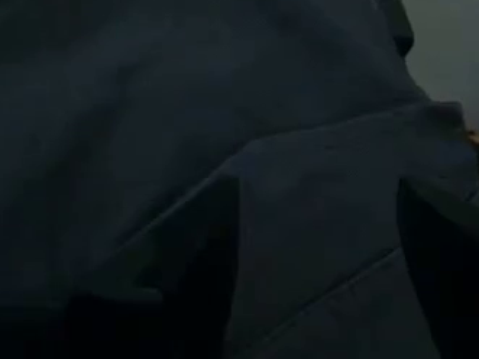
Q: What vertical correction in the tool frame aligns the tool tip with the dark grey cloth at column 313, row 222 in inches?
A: 1.2 down
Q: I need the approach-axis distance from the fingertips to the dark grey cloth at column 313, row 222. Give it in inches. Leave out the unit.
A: 1.5
